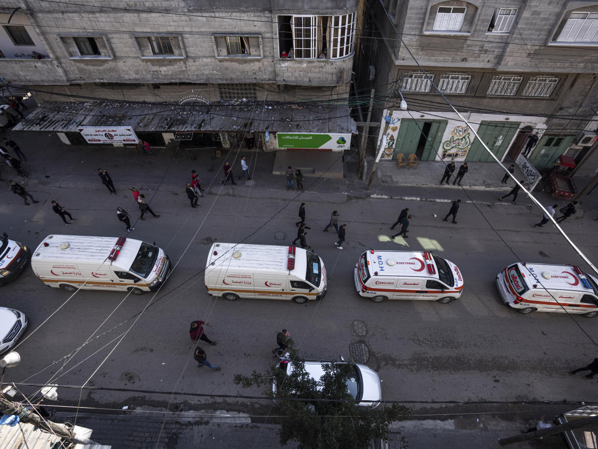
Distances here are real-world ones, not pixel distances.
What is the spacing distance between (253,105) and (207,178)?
4799 mm

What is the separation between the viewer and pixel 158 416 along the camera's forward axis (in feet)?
31.4

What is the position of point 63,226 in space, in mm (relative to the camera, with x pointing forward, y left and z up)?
(14836, 10918, -116)

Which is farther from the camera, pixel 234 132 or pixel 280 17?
pixel 234 132

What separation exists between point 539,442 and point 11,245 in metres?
19.8

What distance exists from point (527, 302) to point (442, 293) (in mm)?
3117

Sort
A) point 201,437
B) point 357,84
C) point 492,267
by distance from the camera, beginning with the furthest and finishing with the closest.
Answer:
point 357,84
point 492,267
point 201,437

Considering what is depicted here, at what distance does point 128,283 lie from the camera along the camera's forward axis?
459 inches

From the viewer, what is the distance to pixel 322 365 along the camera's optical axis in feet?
25.8

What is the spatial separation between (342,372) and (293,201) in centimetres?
1064

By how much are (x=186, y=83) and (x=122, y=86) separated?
12.0 ft

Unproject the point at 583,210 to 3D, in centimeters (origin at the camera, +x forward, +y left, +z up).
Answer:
(1644, -1545, 78)

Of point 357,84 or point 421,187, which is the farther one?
point 357,84

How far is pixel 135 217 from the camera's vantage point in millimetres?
15401

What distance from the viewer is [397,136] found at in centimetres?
1851

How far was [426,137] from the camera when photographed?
18601 mm

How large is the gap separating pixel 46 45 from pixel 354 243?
17.2m

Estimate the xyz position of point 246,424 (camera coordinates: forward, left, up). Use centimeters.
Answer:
(946, 158, -604)

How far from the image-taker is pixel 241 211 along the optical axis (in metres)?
15.9

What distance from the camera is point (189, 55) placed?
15.3 meters

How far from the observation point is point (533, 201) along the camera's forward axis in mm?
16614

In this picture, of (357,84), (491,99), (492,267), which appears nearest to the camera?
(492,267)

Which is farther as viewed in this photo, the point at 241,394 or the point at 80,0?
the point at 80,0
